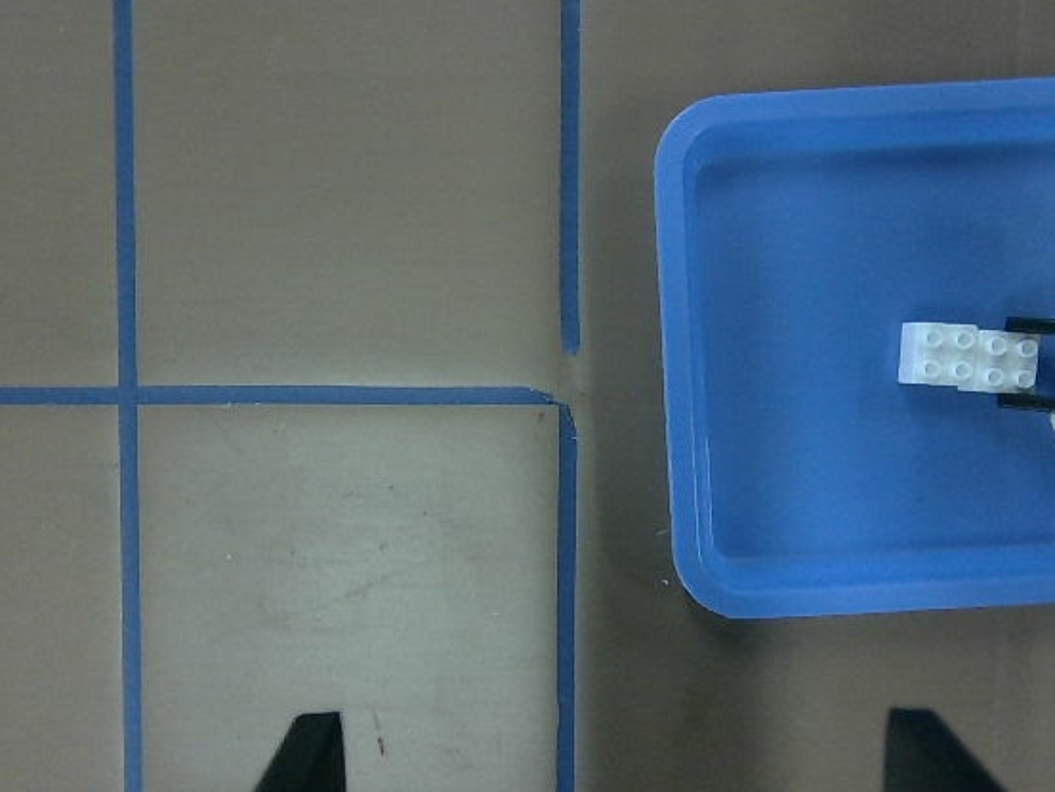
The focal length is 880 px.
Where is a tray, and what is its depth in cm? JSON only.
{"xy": [851, 600], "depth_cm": 45.5}
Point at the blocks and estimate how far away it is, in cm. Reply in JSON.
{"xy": [956, 355], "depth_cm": 45.7}
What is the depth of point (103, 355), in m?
0.484
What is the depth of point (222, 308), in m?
0.483
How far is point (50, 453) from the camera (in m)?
0.488
